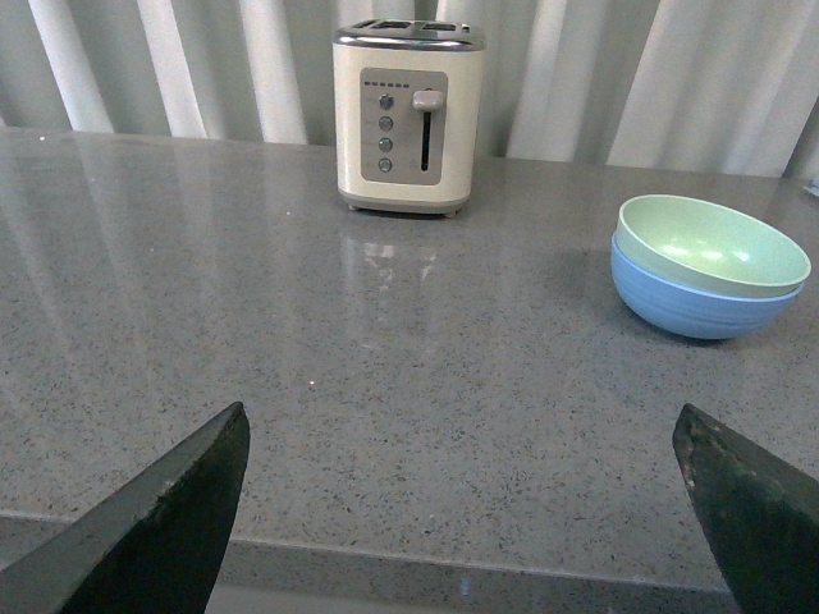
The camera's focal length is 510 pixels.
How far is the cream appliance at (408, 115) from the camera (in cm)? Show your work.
True size ≈ 14.2 cm
Edge pixels: (335, 110), (476, 121)
Apparent size = √((476 - 335)² + (121 - 110)²) = 141 px
Depth = focal length · true size / apparent size = 510 · 14.2 / 141 = 51.4 cm
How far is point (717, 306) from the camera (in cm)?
34.8
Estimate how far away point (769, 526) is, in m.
0.077
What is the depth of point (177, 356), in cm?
35.4
